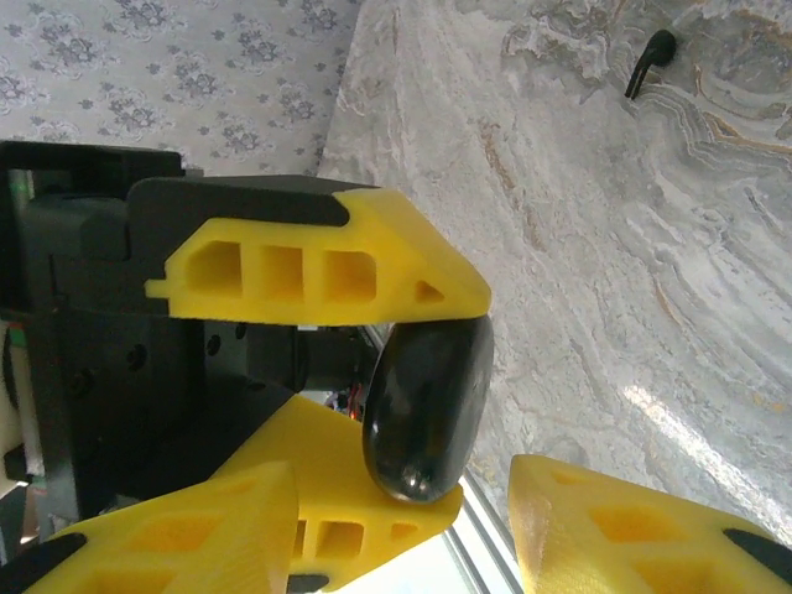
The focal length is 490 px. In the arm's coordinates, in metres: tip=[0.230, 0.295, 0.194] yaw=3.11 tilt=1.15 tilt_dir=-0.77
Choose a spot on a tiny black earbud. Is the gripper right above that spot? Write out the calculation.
Tiny black earbud: pixel (661, 48)
Spot straight below the gripper: (413, 479)
Offset right in the picture ≈ -0.021 m, after correcting for the viewing angle (in raw pixels, the point is right of the landing spot)
Offset up in the picture ≈ 0.182 m
Picture right, in the arm's axes = (cos(yaw), sin(yaw)) = (cos(3.11), sin(3.11)) = (-1.000, 0.032)
Picture up, in the arm's axes = (-sin(yaw), cos(yaw)) = (-0.032, -1.000)
Move = offset right × picture right + offset up × picture up = -0.021 × (-1.000, 0.032) + 0.182 × (-0.032, -1.000) = (0.015, -0.183) m
Goal = tip + move = (0.230, 0.295) + (0.015, -0.183) = (0.245, 0.112) m
Length of the move = √(0.015² + (-0.183)²) = 0.184 m
Lined up (within 0.02 m)? 0.184 ≥ 0.02, so no
